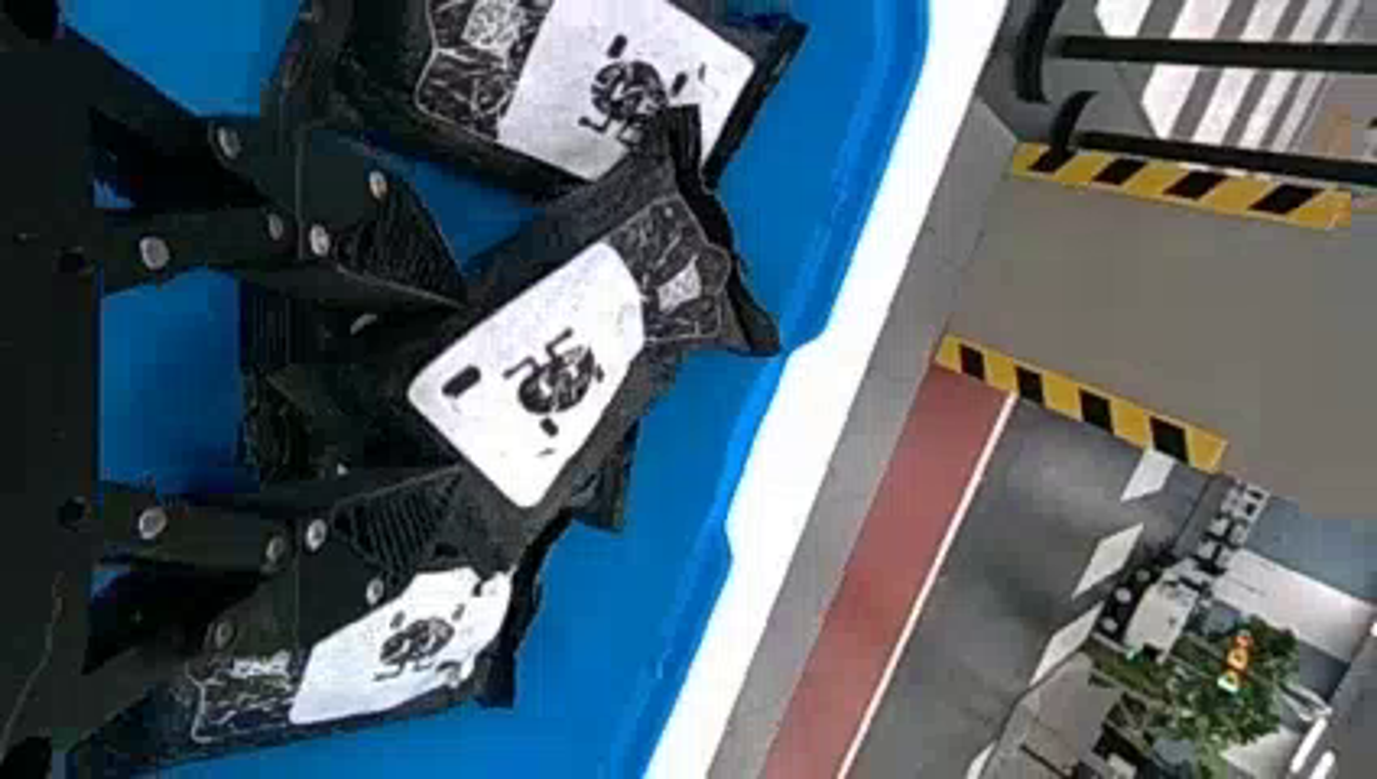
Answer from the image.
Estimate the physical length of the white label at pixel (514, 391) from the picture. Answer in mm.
69
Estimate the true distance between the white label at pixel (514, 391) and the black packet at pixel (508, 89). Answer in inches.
3.2
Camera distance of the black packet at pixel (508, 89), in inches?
7.2
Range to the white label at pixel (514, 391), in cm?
19.6
